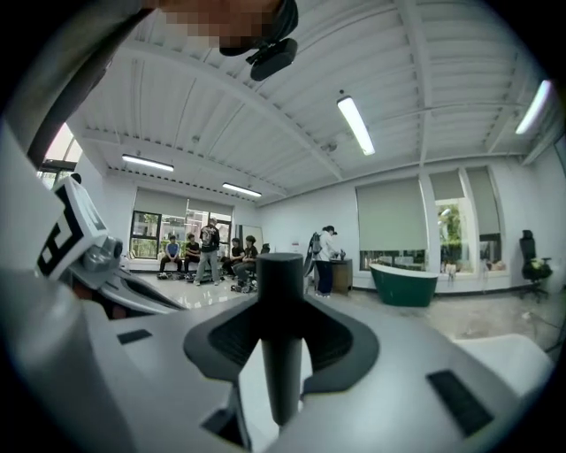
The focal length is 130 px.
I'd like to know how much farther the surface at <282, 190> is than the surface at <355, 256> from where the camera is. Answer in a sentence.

The range offset of the surface at <282, 190> beyond the surface at <355, 256> is 1.26m.

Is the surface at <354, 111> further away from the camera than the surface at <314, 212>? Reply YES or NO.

NO

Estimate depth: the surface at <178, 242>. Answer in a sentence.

The surface at <178, 242> appears at a camera distance of 3.69m.

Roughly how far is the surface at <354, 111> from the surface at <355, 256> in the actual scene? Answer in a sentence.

The distance from the surface at <354, 111> to the surface at <355, 256> is 2.92m.

